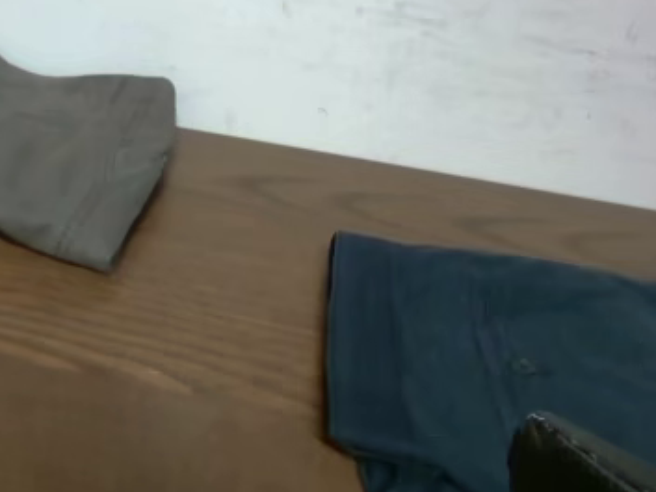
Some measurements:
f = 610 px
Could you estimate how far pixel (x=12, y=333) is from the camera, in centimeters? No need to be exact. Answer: 32 centimeters
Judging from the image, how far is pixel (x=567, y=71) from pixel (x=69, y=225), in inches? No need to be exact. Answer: 18 inches
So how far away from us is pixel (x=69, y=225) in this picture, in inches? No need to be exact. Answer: 15 inches
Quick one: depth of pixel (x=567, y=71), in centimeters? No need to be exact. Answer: 58 centimeters
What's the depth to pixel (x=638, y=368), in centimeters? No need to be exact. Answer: 39 centimeters
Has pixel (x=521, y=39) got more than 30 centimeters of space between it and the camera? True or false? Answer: true
